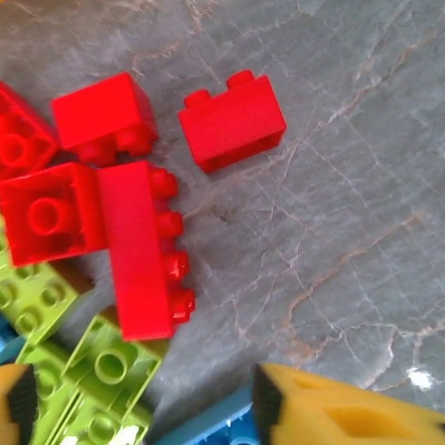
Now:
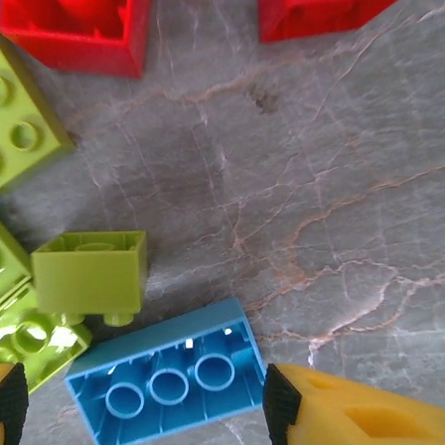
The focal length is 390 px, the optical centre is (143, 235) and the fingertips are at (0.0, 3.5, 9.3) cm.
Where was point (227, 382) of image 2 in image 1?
out of view
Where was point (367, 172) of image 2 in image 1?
[332, 248]
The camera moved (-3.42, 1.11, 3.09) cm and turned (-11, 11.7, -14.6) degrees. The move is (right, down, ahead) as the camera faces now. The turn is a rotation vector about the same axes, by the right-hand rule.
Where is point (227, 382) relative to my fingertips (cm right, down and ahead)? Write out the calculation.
Same point in image 1: out of view, so can't triangulate
Estimated depth ~ 12.6 cm
Right of the camera = (x - centre x) * depth / focal length = (227 - 143) * 12.6 / 390 = 2.7 cm
Down from the camera = (y - centre y) * depth / focal length = (382 - 235) * 12.6 / 390 = 4.7 cm
From the fingertips = (right, down, depth) - fingertips = (2.7, 4.7, 12.6) - (0.0, 3.5, 9.3) = (2.7, 1.2, 3.3) cm
Is that point where the fingertips would close? no
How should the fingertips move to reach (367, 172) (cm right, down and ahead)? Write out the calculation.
Same point in image 1: (332, 248)
Lens distortion: small
Without the rotation = (332, 248) rotated by (11, -11.7, 14.6) degrees = (243, 209)
Parallax in x = 243 - 367 = -124 px
Pixels from centre = 243 - 143 = 100 px
Depth = (focal length * move right - pixels from centre * move ahead) / parallax = (390 * (-3.42) - 100 * 3.09) / (-124) = (-1333.8 - 309) / (-124) = -1642.8 / (-124) = 13.2 cm
Right of the camera = (x - centre x) * depth / focal length = (367 - 143) * 13.2 / 390 = 7.6 cm
Down from the camera = (y - centre y) * depth / focal length = (172 - 235) * 13.2 / 390 = -2.1 cm
From the fingertips = (right, down, depth) - fingertips = (7.6, -2.1, 13.2) - (0.0, 3.5, 9.3) = (7.6, -5.6, 3.9) cm
Is that point where the fingertips would close? no
